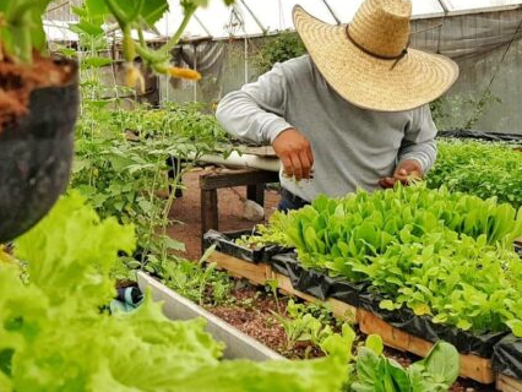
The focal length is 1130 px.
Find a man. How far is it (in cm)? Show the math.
Location: (346, 104)
Edge pixels: (275, 151), (439, 55)
Span in pixels = √((439 - 275)² + (151 - 55)²) = 190 px
True span ≈ 59.0 cm
Depth = focal length × true span / span in pixels = 1130 × 59.0 / 190 = 350.9 cm
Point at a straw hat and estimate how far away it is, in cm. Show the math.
Location: (376, 56)
Edge pixels: (293, 17), (446, 90)
Span in pixels = √((446 - 293)² + (90 - 17)²) = 170 px
True span ≈ 50.7 cm
Depth = focal length × true span / span in pixels = 1130 × 50.7 / 170 = 337.0 cm
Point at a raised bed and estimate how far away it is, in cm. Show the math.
Location: (365, 310)
Edge pixels: (206, 239), (490, 364)
Span in pixels = √((490 - 206)² + (364 - 239)²) = 310 px
True span ≈ 70.9 cm
Depth = focal length × true span / span in pixels = 1130 × 70.9 / 310 = 258.4 cm
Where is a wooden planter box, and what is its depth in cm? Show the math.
Location: (360, 319)
Edge pixels: (211, 257), (495, 377)
Span in pixels = √((495 - 211)² + (377 - 257)²) = 308 px
True span ≈ 68.9 cm
Depth = focal length × true span / span in pixels = 1130 × 68.9 / 308 = 252.8 cm
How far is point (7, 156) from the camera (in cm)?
134.6
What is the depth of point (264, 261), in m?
2.900
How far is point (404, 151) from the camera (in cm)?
365.2
